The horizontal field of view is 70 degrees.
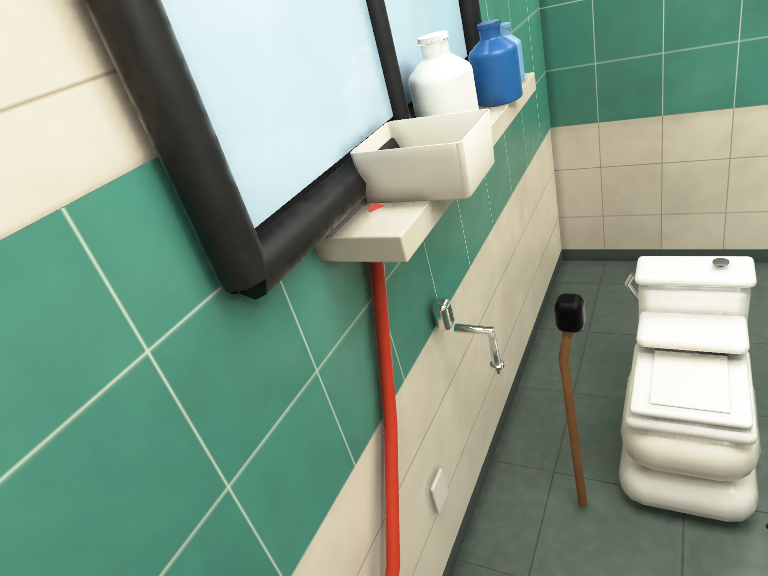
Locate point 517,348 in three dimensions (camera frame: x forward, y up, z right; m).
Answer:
(2.559, -0.283, 0.625)

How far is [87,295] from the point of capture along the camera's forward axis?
704mm

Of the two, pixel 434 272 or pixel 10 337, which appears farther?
pixel 434 272

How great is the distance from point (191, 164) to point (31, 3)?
25.0cm

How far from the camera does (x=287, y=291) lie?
1058 millimetres

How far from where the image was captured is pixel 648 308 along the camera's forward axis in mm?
1963

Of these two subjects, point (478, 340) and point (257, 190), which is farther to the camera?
point (478, 340)

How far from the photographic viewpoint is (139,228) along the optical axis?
0.77 m

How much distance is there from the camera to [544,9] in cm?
268.2

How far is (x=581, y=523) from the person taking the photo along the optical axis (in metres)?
1.94

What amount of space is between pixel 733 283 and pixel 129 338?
1.81 metres

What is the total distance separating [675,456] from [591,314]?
4.164 feet

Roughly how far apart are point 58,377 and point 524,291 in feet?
7.35

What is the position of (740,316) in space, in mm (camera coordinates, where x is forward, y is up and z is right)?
(1835, -96, 1198)

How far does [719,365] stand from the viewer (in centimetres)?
176.9

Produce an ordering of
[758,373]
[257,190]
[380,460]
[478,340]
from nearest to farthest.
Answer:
[257,190], [380,460], [478,340], [758,373]

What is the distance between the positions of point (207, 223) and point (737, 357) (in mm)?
1754

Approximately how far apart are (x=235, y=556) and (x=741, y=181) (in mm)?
2904

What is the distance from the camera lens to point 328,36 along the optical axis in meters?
1.10

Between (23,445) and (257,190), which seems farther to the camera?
(257,190)

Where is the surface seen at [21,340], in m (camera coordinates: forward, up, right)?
(0.636, -0.061, -0.422)

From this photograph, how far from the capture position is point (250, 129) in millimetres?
916

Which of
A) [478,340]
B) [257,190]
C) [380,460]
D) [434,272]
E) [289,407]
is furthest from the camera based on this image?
[478,340]
